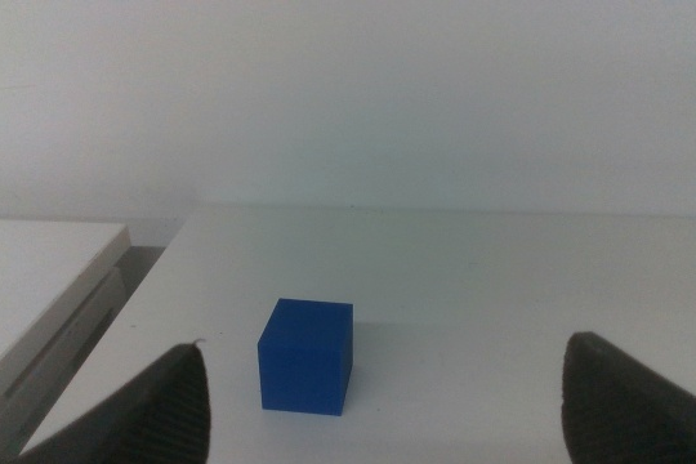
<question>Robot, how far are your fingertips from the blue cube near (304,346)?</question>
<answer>0.230 m</answer>
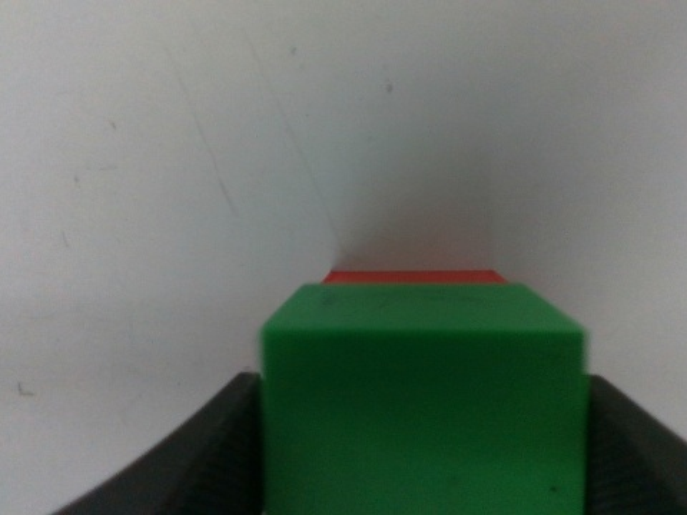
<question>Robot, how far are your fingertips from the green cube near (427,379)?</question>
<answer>0.021 m</answer>
